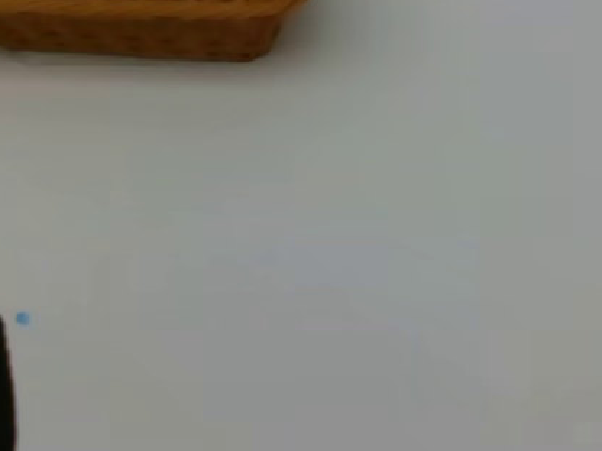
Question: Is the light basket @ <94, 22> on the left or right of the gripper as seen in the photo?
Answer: left

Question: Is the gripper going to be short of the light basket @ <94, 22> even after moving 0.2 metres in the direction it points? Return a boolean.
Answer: true

